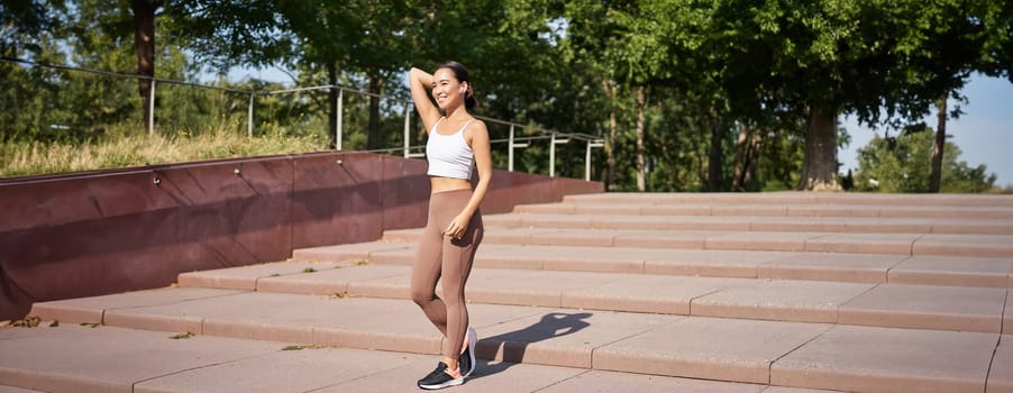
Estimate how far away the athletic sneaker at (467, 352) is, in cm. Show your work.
Edge pixels: (475, 331), (463, 377)
Actual size across the view ~ 28.1 cm
Size in the image = sqrt((475 - 463)**2 + (377 - 331)**2) = 48 px
Focal length ~ 960 px
Distance from the camera = focal length * actual size / size in the image = 960 * 28.1 / 48 = 562.0 cm
